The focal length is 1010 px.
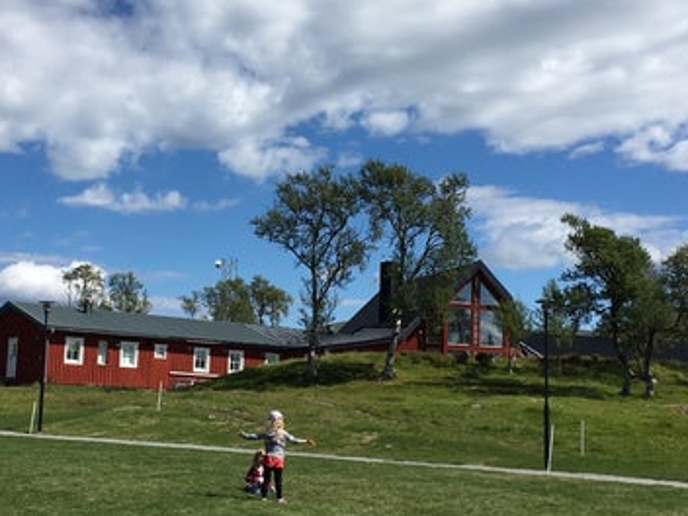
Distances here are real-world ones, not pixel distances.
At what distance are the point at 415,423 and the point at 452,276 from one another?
20.8 m

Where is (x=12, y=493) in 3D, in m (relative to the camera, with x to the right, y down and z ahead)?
(-5.14, 3.66, 15.44)

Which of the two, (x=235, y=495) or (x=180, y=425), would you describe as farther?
(x=180, y=425)

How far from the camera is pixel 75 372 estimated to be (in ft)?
181

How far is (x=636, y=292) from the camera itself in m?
49.0

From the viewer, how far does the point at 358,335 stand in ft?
220

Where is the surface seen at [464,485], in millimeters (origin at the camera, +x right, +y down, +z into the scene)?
(2180, 4147, 18592)

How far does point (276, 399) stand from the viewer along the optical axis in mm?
40910

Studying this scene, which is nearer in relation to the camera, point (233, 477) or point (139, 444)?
point (233, 477)

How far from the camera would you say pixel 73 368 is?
55143 millimetres

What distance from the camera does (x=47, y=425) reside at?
32625 millimetres

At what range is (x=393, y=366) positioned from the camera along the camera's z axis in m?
55.1

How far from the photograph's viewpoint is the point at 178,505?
1434cm

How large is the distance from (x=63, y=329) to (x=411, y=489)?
40339 millimetres

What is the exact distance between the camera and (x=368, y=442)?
31.0 meters

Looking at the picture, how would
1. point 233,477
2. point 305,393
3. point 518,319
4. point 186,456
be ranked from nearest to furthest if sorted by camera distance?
point 233,477, point 186,456, point 305,393, point 518,319

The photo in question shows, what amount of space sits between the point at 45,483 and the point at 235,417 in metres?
18.4

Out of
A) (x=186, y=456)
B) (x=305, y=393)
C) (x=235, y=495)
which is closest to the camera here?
(x=235, y=495)

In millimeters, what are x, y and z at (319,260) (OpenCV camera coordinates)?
(-1377, 164, 56514)

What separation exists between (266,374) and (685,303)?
22.1 m

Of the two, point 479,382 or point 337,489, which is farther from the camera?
point 479,382

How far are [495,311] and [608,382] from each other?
9.18 m

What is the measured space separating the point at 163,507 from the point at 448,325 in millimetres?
47835
